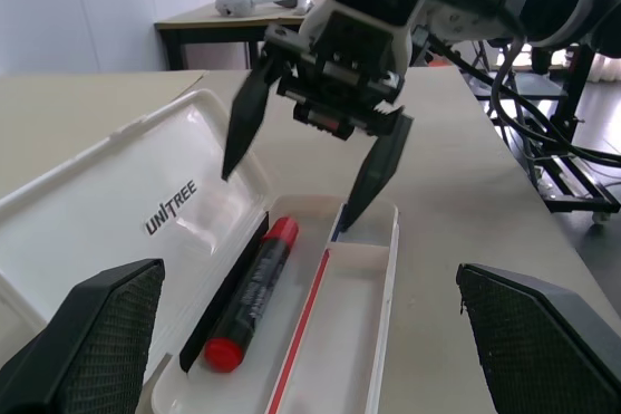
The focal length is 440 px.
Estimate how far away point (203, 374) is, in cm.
21.0
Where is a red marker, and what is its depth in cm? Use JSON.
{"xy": [226, 347], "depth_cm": 20.7}
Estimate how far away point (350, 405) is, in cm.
19.2
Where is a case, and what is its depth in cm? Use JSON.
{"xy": [144, 194], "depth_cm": 22.3}
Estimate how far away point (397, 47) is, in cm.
22.1
